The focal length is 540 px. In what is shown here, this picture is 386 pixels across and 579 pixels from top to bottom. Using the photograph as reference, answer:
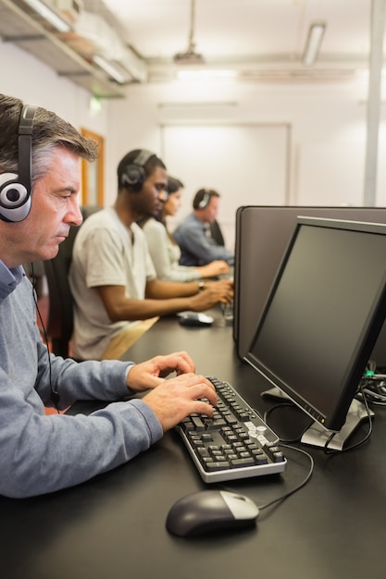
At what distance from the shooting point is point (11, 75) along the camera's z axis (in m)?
4.73

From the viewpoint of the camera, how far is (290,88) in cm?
700

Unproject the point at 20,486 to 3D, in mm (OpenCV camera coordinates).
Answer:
(-211, 241, 663)

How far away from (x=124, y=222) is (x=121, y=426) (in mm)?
1575

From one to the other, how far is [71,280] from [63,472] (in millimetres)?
1515

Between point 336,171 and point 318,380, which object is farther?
point 336,171

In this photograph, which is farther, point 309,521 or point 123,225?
point 123,225

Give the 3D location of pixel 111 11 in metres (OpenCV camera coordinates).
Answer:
(-0.76, -2.58, 5.01)

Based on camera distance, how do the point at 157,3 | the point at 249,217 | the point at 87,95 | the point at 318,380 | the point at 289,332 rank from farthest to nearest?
the point at 87,95
the point at 157,3
the point at 249,217
the point at 289,332
the point at 318,380

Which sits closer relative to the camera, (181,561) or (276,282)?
(181,561)

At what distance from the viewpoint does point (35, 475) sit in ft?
2.18

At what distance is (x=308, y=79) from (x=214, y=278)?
447cm

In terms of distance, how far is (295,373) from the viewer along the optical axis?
0.94 meters

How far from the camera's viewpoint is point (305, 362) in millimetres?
917

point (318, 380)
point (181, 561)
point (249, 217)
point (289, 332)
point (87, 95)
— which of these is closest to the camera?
point (181, 561)

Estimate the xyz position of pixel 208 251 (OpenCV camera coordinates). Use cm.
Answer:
(13, -32, 446)

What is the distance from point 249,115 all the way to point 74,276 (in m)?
5.58

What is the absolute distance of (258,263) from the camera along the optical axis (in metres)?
1.39

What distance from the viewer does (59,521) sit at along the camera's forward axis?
2.09 feet

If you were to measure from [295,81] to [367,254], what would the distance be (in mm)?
6642

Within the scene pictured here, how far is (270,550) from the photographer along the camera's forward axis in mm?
586

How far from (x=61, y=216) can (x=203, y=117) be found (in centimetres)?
660

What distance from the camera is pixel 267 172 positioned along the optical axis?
23.1 ft
